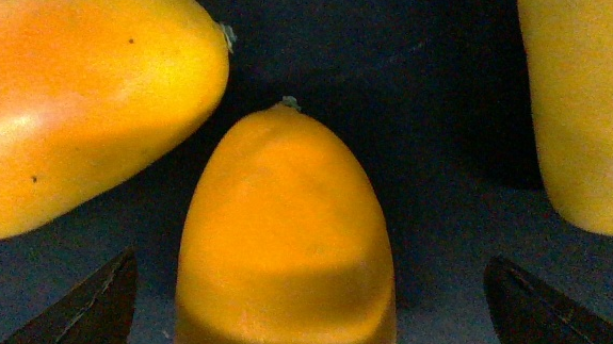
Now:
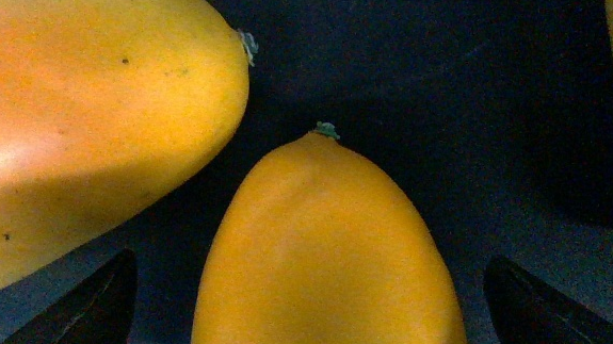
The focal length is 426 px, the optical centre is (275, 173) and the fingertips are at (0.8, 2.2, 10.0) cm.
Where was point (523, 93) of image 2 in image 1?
[458, 81]
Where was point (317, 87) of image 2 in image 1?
[288, 74]
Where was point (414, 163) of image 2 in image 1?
[369, 139]
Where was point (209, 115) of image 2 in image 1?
[196, 88]
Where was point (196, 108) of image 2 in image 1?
[186, 82]
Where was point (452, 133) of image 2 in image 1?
[398, 113]
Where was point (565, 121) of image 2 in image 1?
[491, 105]
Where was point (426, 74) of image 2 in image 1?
[379, 64]
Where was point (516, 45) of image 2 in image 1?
[450, 40]
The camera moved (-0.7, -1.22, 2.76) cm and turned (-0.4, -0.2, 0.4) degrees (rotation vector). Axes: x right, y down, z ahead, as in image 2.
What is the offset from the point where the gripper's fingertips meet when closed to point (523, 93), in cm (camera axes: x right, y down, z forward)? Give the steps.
In image 1: (458, 81)
Lens distortion: small
Without the rotation = (458, 81) rotated by (0.4, 0.2, -0.4) degrees = (459, 76)
Parallax in x = 459 - 523 = -64 px
Pixels from centre = 459 - 275 = 184 px
Depth = (focal length * move right - pixels from centre * move ahead) / parallax = (426 * (-0.7) - 184 * 2.76) / (-64) = (-298.2 - 507.84) / (-64) = -806.04 / (-64) = 12.6 cm
Right of the camera = (x - centre x) * depth / focal length = (523 - 275) * 12.6 / 426 = 7.3 cm
Down from the camera = (y - centre y) * depth / focal length = (93 - 173) * 12.6 / 426 = -2.4 cm
From the fingertips = (right, down, depth) - fingertips = (7.3, -2.4, 12.6) - (0.8, 2.2, 10.0) = (6.5, -4.6, 2.6) cm
Between the fingers? no
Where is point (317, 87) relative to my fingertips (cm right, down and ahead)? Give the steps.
In image 1: (288, 74)
Lens distortion: small
Without the rotation = (288, 74) rotated by (0.4, 0.2, -0.4) degrees = (289, 71)
Parallax in x = 289 - 317 = -28 px
Pixels from centre = 289 - 275 = 14 px
Depth = (focal length * move right - pixels from centre * move ahead) / parallax = (426 * (-0.7) - 14 * 2.76) / (-28) = (-298.2 - 38.64) / (-28) = -336.84 / (-28) = 12.0 cm
Right of the camera = (x - centre x) * depth / focal length = (317 - 275) * 12.0 / 426 = 1.2 cm
Down from the camera = (y - centre y) * depth / focal length = (87 - 173) * 12.0 / 426 = -2.4 cm
From the fingertips = (right, down, depth) - fingertips = (1.2, -2.4, 12.0) - (0.8, 2.2, 10.0) = (0.4, -4.6, 2.0) cm
Between the fingers? no
